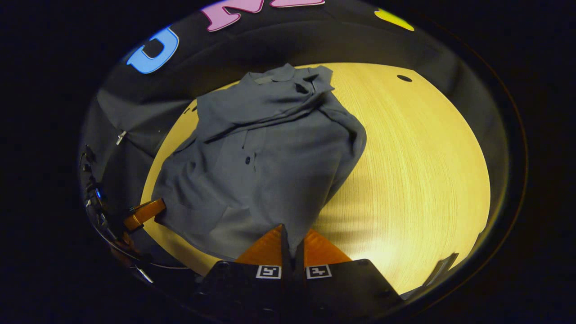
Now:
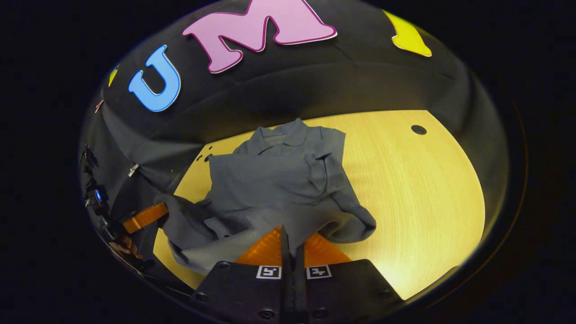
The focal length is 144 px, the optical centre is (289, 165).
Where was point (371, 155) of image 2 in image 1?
[357, 89]
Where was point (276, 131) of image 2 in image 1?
[265, 74]
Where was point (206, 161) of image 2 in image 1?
[194, 110]
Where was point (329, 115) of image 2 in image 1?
[317, 63]
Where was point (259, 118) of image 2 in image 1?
[248, 67]
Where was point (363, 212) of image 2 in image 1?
[354, 123]
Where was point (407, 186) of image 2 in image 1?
[395, 113]
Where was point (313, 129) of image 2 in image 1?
[301, 70]
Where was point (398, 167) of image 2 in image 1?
[385, 99]
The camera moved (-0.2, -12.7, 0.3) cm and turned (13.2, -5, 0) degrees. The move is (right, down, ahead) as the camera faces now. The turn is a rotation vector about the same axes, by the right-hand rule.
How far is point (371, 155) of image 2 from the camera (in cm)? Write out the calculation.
In image 1: (357, 89)
Lens distortion: too large to triangulate
Estimated depth ≈ 33.1 cm
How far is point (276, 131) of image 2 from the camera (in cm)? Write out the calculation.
In image 1: (265, 74)
Lens distortion: too large to triangulate
Estimated depth ≈ 54.0 cm
